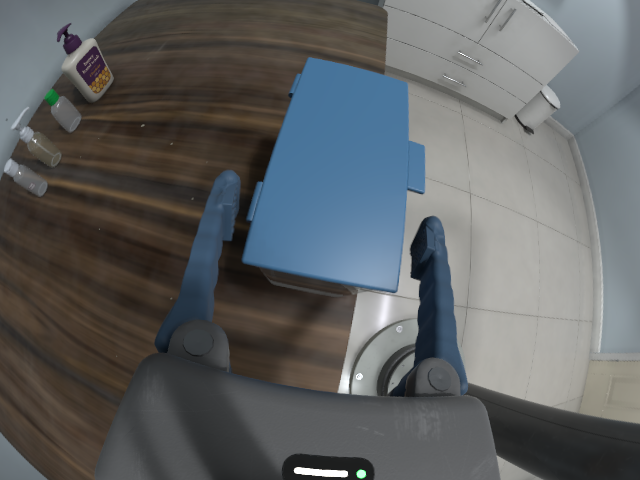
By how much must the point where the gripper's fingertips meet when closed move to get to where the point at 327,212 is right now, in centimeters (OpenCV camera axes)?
(-0.3, 0.4, -3.2)

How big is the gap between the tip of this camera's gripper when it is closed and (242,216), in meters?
0.137

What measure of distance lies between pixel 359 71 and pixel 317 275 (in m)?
0.164

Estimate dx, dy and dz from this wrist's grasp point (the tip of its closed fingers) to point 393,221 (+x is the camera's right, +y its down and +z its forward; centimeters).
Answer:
(3.6, 0.9, -2.8)

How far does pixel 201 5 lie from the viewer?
38.8 cm

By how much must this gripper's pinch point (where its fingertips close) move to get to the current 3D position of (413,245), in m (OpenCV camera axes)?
(0.059, 0.023, 0.000)

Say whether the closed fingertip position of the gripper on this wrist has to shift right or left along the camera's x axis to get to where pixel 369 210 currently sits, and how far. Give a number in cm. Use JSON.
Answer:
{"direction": "right", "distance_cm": 2.1}

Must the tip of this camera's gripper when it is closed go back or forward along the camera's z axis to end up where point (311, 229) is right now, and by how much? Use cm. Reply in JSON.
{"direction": "back", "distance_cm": 3.5}

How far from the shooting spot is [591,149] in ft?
4.366

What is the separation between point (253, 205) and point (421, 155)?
11.6 cm

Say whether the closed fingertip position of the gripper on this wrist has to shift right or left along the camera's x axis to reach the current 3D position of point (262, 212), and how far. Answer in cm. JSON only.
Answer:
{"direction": "left", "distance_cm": 3.9}

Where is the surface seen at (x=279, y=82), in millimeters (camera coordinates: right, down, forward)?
(-60, -232, 333)

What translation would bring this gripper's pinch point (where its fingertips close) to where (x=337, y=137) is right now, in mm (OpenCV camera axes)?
(4, -46, -18)

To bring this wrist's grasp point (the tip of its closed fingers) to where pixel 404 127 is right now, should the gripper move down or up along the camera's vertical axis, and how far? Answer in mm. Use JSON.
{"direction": "up", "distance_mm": 61}

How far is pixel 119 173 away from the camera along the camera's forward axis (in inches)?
10.63

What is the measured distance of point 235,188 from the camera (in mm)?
149

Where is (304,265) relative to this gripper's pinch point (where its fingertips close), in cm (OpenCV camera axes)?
(-1.5, 3.3, -4.1)

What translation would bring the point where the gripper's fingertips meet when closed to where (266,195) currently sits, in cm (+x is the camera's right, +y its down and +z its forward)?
(-3.7, -0.5, -3.3)

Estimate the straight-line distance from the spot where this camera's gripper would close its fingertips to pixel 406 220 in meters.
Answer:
1.035

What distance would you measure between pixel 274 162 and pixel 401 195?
0.260 feet
